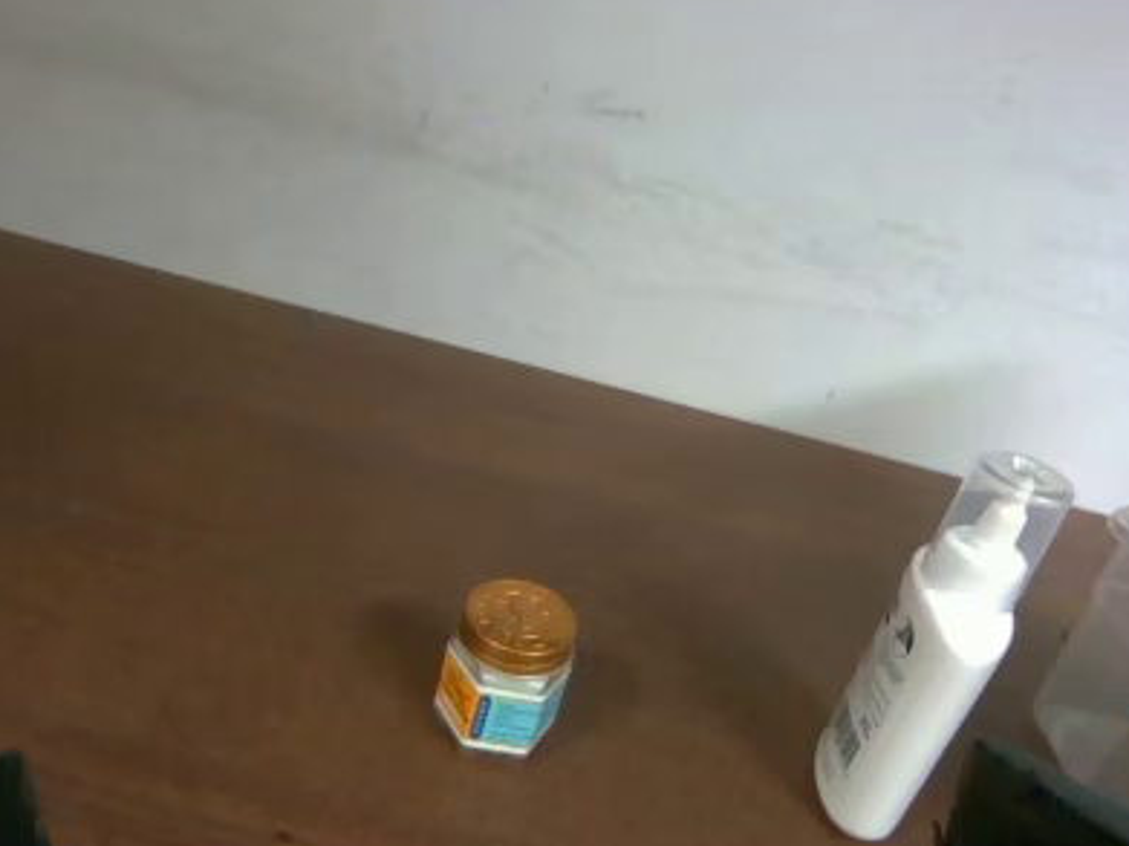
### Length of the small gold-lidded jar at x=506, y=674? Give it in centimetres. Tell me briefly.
6.0 centimetres or so.

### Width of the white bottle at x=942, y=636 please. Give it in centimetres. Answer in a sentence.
I'd put it at 3.6 centimetres.

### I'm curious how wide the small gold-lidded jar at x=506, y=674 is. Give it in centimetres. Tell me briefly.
roughly 4.0 centimetres

